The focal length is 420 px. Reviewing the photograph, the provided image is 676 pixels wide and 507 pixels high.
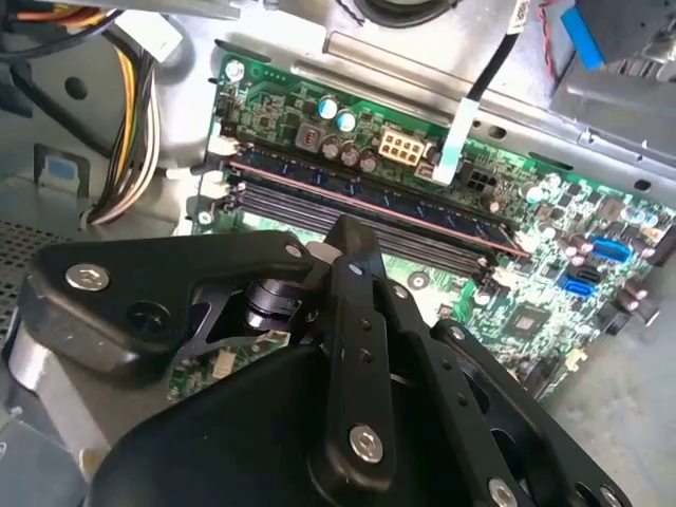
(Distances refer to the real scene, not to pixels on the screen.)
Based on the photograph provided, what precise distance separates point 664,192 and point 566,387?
0.13m

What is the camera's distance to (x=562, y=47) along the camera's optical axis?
0.618 feet

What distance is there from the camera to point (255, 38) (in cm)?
18.1

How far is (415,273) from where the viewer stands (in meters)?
0.23

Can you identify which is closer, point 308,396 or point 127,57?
point 308,396

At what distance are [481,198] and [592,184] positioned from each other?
5.6 cm

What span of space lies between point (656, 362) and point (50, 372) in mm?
261

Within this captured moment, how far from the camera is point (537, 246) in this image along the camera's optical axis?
0.22 m

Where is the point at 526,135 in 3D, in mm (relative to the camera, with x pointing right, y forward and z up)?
(93, 204, 58)

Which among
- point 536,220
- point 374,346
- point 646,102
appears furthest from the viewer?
point 536,220

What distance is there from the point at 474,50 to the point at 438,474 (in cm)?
18.4

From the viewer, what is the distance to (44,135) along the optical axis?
0.664 feet

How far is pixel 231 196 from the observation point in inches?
7.88

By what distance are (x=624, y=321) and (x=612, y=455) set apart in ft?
0.24

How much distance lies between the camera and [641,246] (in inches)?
8.60

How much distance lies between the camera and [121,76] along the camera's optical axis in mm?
189

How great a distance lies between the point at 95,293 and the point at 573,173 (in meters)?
0.21

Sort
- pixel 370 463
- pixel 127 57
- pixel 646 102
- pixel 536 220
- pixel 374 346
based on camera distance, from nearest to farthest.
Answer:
pixel 370 463 < pixel 374 346 < pixel 646 102 < pixel 127 57 < pixel 536 220

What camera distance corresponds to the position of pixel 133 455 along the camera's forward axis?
53mm

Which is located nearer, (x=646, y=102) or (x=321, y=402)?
(x=321, y=402)

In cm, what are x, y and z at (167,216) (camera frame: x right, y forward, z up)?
(-9.0, 22.1, 2.0)

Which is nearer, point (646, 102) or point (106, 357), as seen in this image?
point (106, 357)

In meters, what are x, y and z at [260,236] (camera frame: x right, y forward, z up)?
(-0.020, 0.109, 0.004)
